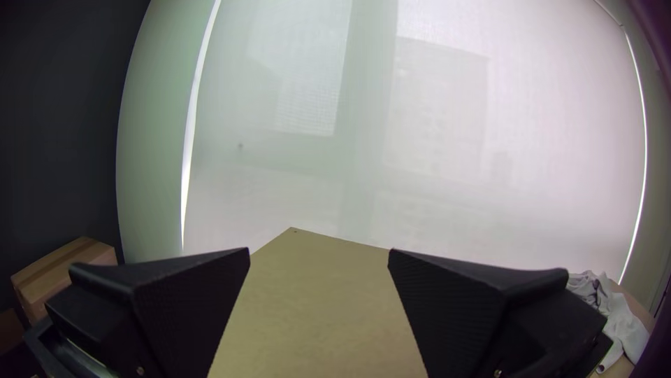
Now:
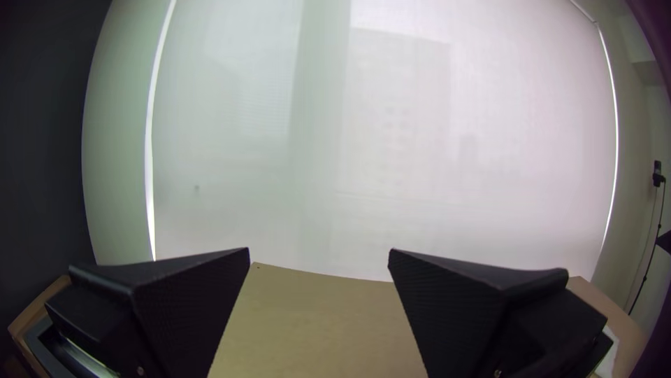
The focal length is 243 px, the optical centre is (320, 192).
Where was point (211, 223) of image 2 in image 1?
[250, 185]
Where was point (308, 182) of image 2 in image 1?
[357, 145]
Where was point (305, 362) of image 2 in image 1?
[346, 322]
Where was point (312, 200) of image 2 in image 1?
[359, 164]
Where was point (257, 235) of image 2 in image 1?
[298, 199]
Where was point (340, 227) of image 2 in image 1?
[386, 195]
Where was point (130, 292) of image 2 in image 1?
on the gripper
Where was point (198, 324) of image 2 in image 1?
on the gripper
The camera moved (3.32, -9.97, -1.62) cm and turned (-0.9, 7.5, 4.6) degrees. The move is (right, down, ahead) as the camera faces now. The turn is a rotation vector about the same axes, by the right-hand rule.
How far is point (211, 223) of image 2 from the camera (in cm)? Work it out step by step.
Match in image 1: (250, 185)
Lens distortion: too large to triangulate
Estimated depth ≈ 64.0 cm
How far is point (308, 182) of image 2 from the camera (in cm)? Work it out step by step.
Match in image 1: (357, 145)
Lens distortion: small
Without the rotation = (357, 145) rotated by (0.9, -7.5, -4.6) degrees = (321, 140)
Disparity in y = 140 − 182 = -42 px
Pixels from centre = 140 − 192 = -52 px
Depth = (focal length × move down − pixels from centre × move ahead) / disparity = (243 × (-9.97) − (-52) × (-1.62)) / (-42) = (-2422.71 − 84.24) / (-42) = -2506.95 / (-42) = 59.7 cm
